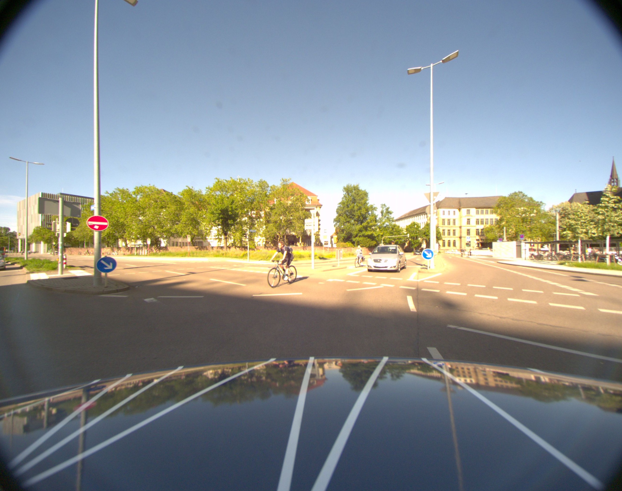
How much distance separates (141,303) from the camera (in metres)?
6.53

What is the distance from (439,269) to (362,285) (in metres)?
7.24

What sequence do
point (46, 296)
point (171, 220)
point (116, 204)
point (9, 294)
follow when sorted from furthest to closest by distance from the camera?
point (116, 204) → point (171, 220) → point (9, 294) → point (46, 296)

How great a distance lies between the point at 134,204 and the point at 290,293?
6169 cm

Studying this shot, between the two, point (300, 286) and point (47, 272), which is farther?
point (47, 272)

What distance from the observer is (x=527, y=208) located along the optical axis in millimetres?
71287

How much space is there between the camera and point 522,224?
69.8 meters

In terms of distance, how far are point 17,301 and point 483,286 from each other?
53.3 feet

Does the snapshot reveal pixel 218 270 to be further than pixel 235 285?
Yes

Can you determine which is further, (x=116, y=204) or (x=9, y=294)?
(x=116, y=204)

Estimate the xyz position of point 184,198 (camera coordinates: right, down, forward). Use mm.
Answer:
(-30362, -11700, 52017)

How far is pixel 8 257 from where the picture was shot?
17.2m

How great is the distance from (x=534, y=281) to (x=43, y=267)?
30.9 metres

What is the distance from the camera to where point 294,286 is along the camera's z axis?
8544 mm

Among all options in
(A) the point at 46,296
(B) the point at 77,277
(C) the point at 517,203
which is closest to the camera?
(A) the point at 46,296

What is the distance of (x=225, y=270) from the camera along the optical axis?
15437mm

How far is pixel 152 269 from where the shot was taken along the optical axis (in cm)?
1623

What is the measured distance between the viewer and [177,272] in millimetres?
14466

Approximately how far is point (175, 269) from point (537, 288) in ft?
65.2

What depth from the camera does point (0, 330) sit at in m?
4.66

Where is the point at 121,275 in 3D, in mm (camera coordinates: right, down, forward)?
(-11529, 1679, 13190)

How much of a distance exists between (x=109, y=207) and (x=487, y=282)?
76116mm

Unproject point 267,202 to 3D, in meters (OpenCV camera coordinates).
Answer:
(-10.05, -10.37, 49.56)
